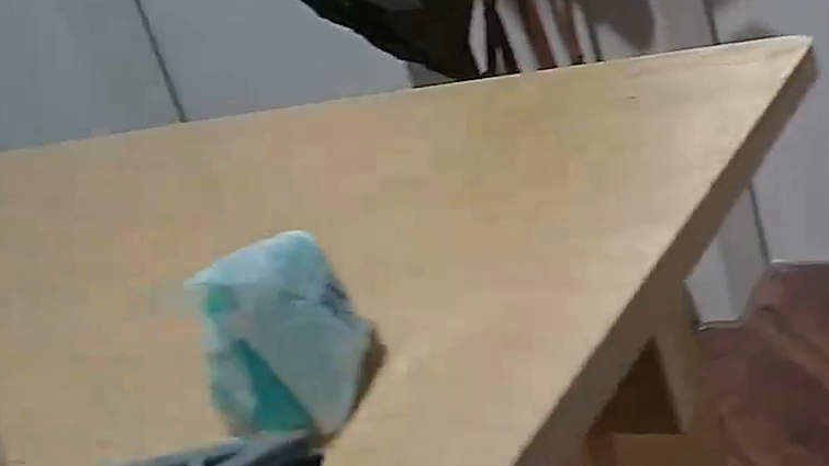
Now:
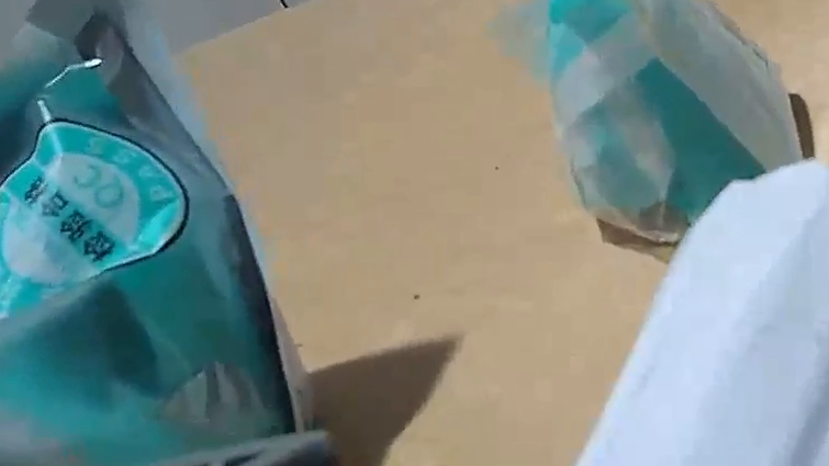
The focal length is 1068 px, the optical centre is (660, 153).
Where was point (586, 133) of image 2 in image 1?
[212, 364]
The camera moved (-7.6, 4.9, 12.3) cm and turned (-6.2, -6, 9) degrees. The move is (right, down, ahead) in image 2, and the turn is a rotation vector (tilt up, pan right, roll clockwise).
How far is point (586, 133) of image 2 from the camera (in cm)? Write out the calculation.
In image 1: (212, 364)
Lens distortion: too large to triangulate
Depth ≈ 19.8 cm
